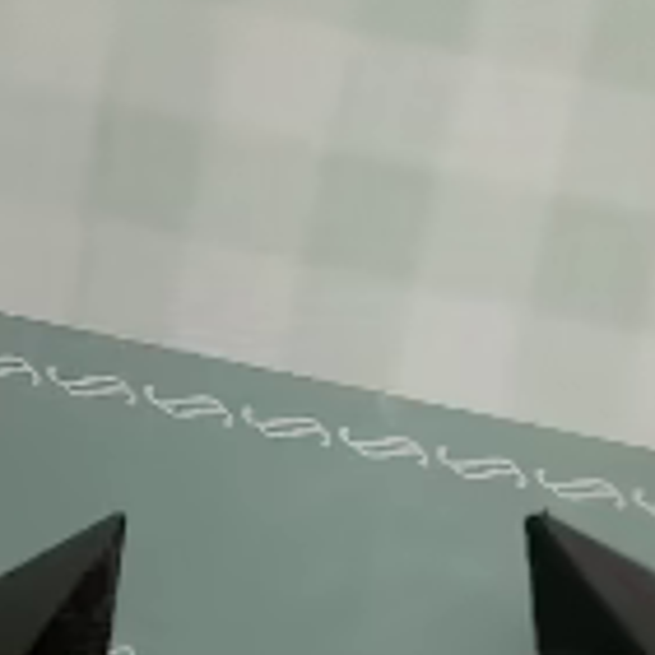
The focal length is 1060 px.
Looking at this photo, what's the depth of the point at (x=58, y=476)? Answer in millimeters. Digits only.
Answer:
387
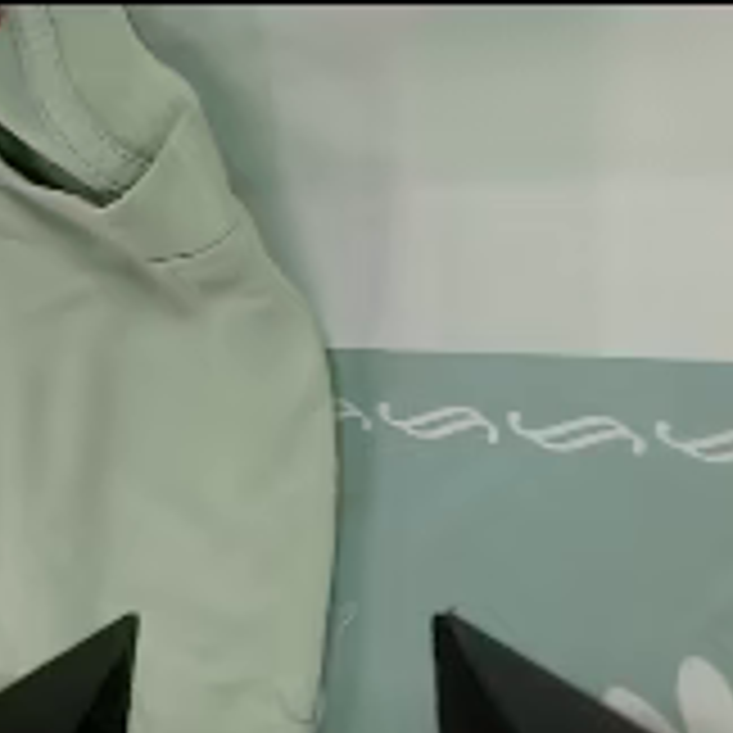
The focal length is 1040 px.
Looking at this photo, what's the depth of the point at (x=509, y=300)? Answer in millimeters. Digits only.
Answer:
258
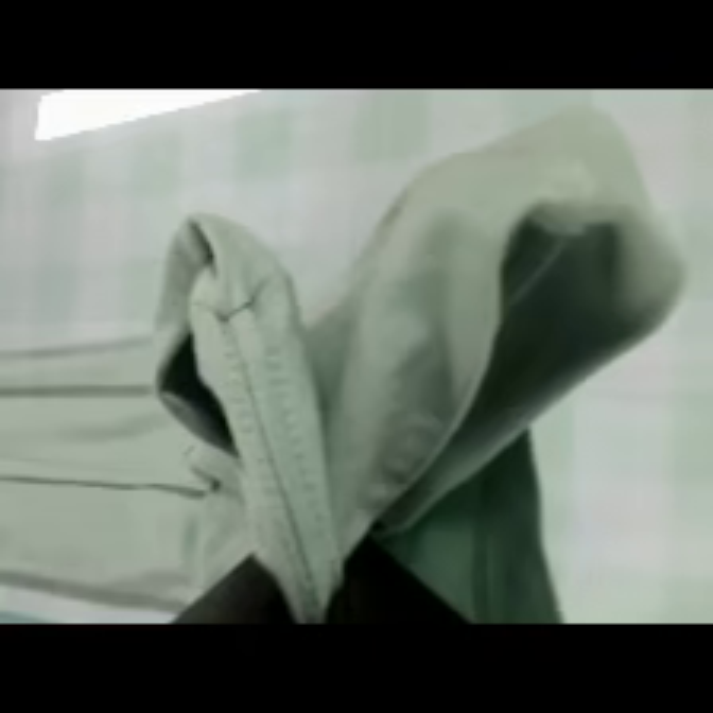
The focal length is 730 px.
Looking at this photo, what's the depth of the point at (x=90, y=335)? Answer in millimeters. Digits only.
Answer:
460
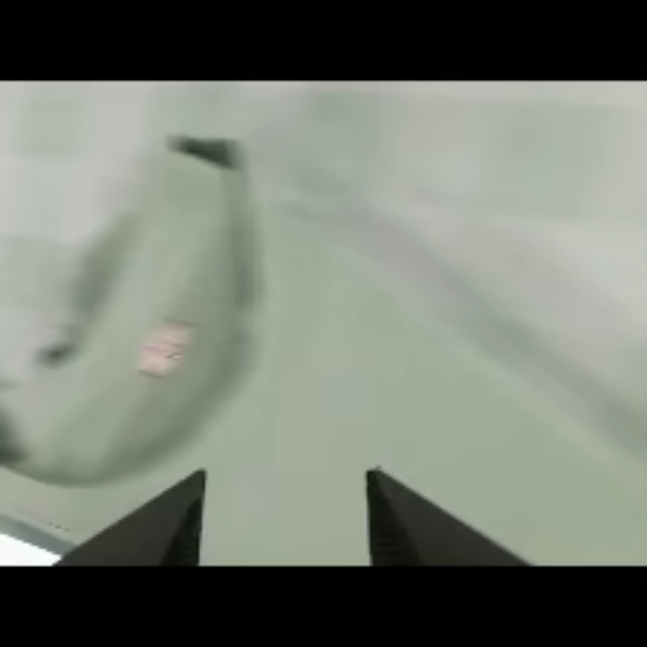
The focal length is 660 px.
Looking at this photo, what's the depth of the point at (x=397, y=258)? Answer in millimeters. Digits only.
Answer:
275
